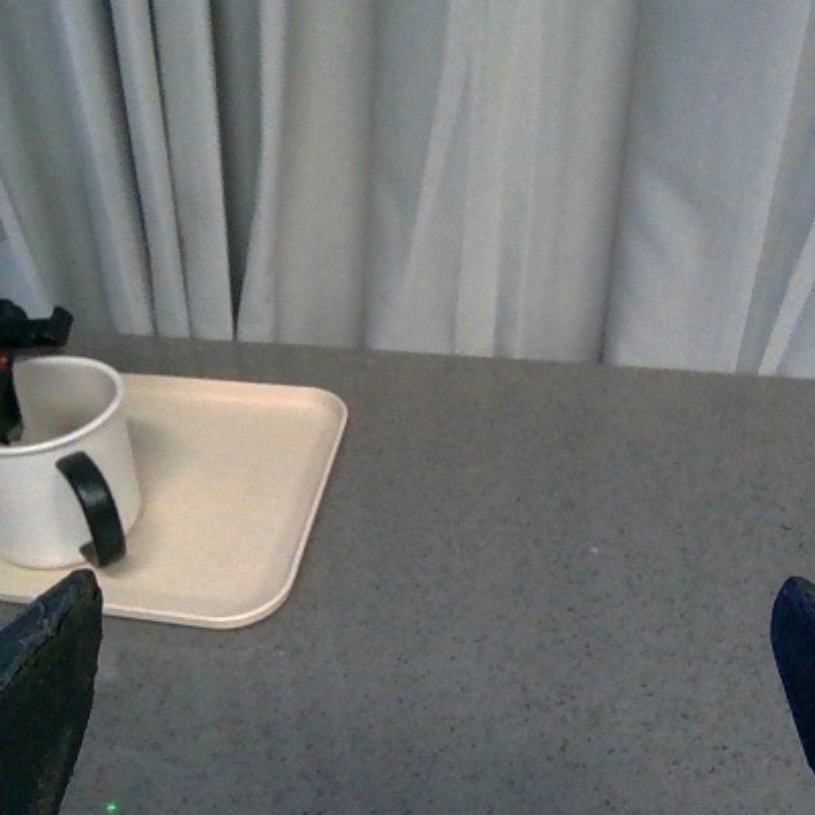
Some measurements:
Q1. What's the forward offset of the handle at (x=106, y=549) from the fingertips along the tool axis, in m? Round it. Tell me briefly.
A1. Close to 0.24 meters.

Q2. Along the tool's pointing axis, how far past the tip is the white mug at (x=56, y=494), in m? Round it. Tell me briefly.
A2. Approximately 0.25 meters.

Q3. How far left or right should I steer the arm to line up with the handle at (x=106, y=549), in m? Round it. Tell me briefly.
A3. About 0.14 meters to the left.

Q4. how much left or right till im lined up with the white mug at (x=56, y=494)
Measure in m. Round it. Tell me briefly.
A4. Should be 0.16 meters to the left.

